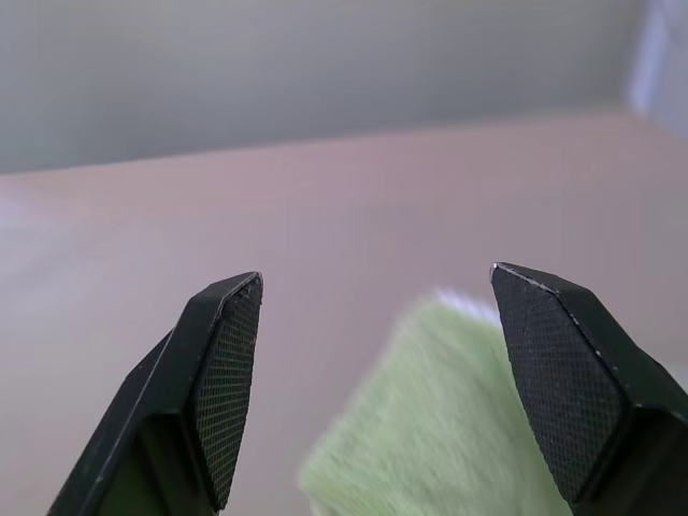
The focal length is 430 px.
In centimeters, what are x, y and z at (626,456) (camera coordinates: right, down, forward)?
(4.1, 2.8, 6.0)

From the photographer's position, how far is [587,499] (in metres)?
0.066

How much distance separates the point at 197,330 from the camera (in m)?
0.070

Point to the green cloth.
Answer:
(430,429)

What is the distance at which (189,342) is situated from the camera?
2.68 inches

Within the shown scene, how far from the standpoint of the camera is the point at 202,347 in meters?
0.067

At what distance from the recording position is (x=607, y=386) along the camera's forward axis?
6.1 cm

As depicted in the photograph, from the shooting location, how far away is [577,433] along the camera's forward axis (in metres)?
0.067

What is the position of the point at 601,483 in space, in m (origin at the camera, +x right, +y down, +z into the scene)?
(0.040, 0.034, 0.063)

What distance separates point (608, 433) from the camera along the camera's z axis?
2.38 inches

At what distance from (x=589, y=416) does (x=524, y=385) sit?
0.076 feet

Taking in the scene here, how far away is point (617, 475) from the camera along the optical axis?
0.061m

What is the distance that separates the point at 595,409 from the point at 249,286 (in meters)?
0.068

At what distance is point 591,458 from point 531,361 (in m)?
0.022

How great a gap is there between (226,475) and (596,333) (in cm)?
6.5
